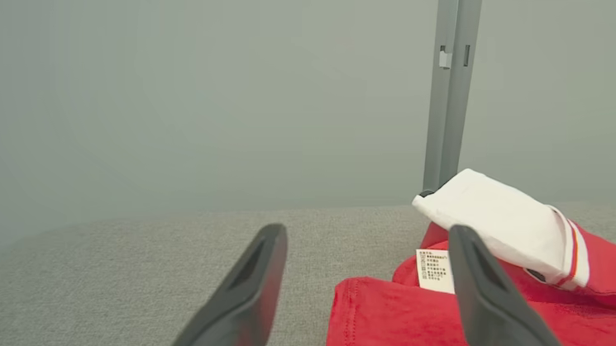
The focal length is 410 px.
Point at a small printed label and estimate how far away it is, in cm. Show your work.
Pixel: (433, 258)
Edge pixels: (434, 249), (436, 290)
Apparent size = sqrt((436 - 434)^2 + (290 - 249)^2) = 41 px
True size ≈ 2.9 cm
Depth = focal length * true size / apparent size = 410 * 2.9 / 41 = 29.0 cm
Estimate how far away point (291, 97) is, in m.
0.682
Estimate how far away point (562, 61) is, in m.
0.698
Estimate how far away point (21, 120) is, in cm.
65.8
